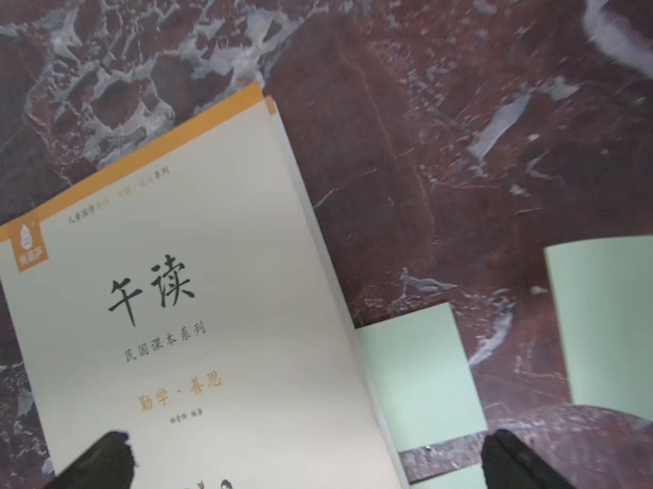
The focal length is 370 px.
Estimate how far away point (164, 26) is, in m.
0.18
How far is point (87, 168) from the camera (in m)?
0.19
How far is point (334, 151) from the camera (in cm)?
16.8
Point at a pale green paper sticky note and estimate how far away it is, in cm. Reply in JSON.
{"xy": [414, 353], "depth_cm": 15.7}
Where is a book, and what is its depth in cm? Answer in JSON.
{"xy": [182, 319], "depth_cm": 17.6}
